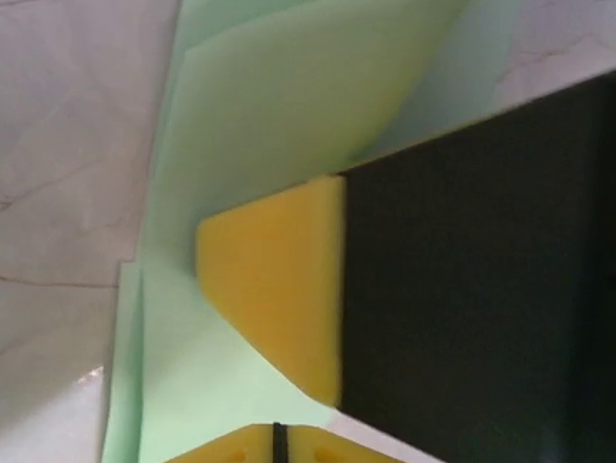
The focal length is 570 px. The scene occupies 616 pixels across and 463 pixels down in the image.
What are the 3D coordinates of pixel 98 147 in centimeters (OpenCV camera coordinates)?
(-3.6, -1.4, 9.5)

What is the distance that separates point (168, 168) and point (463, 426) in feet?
0.22

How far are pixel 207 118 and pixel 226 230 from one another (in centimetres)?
2.3

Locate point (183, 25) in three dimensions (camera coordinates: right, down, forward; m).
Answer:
(-0.022, -0.037, 0.100)

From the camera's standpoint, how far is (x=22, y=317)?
0.306ft

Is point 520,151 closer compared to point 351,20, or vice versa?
point 520,151

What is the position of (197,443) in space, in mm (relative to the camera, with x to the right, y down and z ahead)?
(-24, 47, 122)

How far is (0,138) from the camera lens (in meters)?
0.09

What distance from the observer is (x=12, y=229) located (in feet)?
0.29

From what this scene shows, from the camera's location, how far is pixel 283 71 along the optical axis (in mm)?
114

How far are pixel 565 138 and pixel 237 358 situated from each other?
81 mm

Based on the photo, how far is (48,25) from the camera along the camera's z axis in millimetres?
86

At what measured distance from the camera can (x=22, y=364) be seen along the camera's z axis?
0.312 ft

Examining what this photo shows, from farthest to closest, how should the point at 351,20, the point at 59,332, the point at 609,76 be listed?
the point at 351,20 → the point at 59,332 → the point at 609,76

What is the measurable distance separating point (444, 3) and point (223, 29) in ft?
0.20

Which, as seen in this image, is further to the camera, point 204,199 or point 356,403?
point 204,199

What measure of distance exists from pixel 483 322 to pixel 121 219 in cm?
6.4

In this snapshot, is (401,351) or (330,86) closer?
(401,351)

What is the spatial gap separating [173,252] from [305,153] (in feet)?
0.12

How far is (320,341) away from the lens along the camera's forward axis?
0.08 m

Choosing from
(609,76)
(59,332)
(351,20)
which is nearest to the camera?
(609,76)

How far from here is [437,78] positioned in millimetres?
142

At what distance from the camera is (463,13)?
0.466 feet
